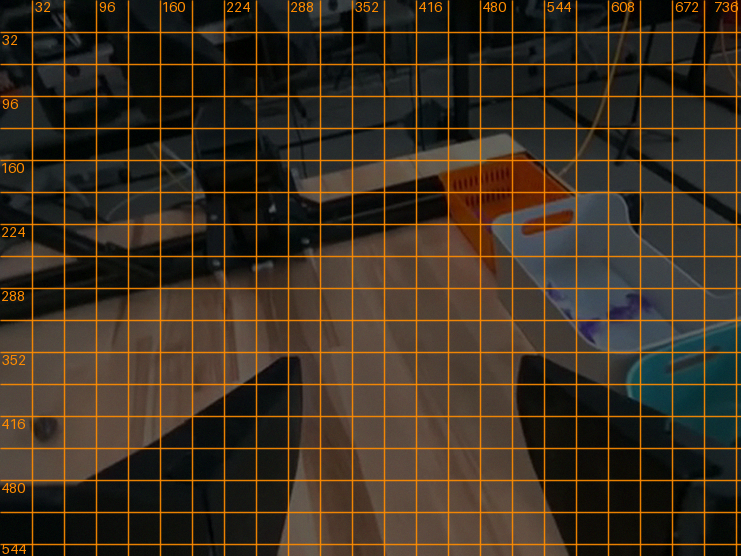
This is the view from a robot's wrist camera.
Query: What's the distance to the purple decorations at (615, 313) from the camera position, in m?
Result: 0.490
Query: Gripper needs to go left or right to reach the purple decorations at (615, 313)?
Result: right
